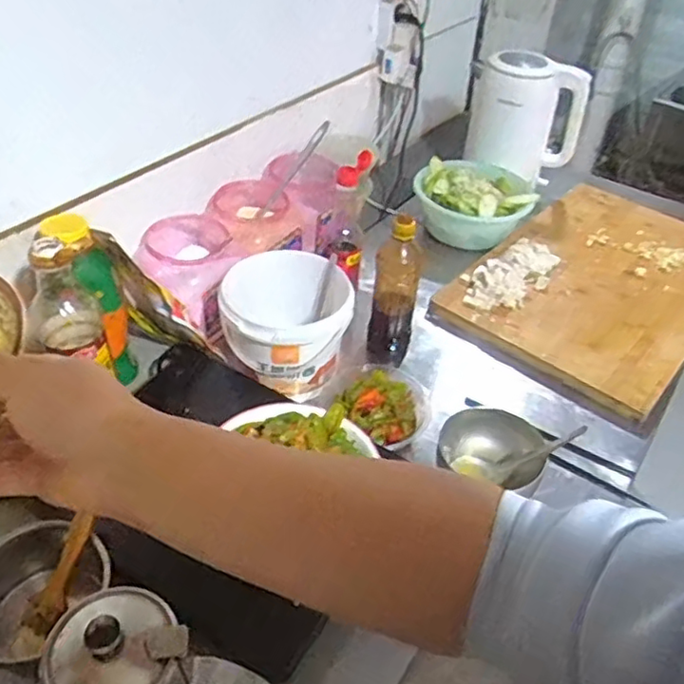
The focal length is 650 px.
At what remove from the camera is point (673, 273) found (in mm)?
1135

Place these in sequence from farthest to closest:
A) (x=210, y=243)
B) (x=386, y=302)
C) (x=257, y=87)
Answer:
(x=257, y=87) → (x=210, y=243) → (x=386, y=302)

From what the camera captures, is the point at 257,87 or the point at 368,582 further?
the point at 257,87

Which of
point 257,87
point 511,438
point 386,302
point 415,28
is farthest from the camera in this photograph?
point 257,87

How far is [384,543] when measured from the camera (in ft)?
1.104

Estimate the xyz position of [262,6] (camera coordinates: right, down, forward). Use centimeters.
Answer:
(-16.1, -68.4, 131.9)

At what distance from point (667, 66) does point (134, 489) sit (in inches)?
94.44

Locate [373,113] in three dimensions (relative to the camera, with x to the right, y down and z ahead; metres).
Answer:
(0.064, -0.458, 1.301)

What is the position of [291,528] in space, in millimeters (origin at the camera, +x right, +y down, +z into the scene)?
(-26, 95, 330)

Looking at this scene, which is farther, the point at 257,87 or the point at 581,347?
the point at 257,87

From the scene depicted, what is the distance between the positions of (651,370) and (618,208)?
479mm

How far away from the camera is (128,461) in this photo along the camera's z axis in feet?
1.027

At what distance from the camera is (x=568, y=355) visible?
37.36 inches

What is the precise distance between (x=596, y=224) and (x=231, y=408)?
831 millimetres

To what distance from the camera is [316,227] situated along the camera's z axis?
104.4cm

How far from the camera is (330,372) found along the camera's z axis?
0.882 metres

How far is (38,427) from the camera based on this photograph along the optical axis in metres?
0.314

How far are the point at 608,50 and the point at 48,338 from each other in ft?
6.052

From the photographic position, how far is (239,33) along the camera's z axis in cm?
139.9

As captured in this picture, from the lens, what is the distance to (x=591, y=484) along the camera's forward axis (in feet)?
2.710

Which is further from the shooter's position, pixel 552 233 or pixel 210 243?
pixel 552 233

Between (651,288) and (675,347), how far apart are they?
0.567 feet

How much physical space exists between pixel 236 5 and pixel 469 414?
1025 millimetres
